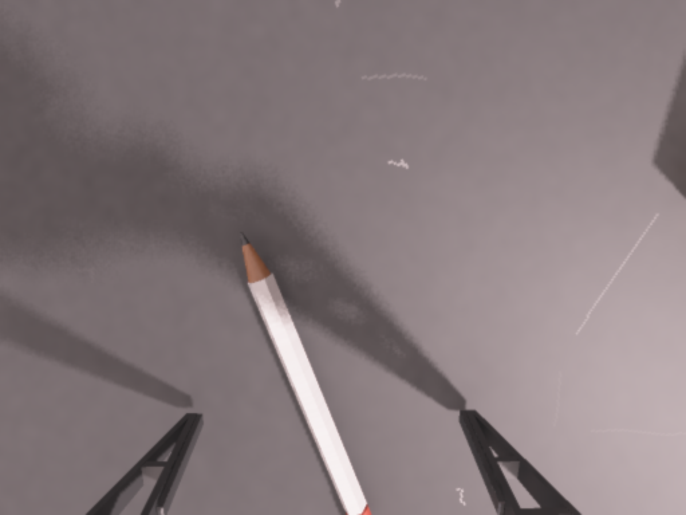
point-to-point distance the spot at pixel 665,101–the pencil at 303,380 ... 12 centimeters
point-to-point distance the spot at pixel 3,499–the spot at pixel 42,40 ... 15 centimeters
point-to-point distance the spot at pixel 318,401–the spot at pixel 43,339 ... 9 centimeters
point-to-point distance the spot at pixel 95,419–the spot at pixel 103,360 ... 2 centimeters
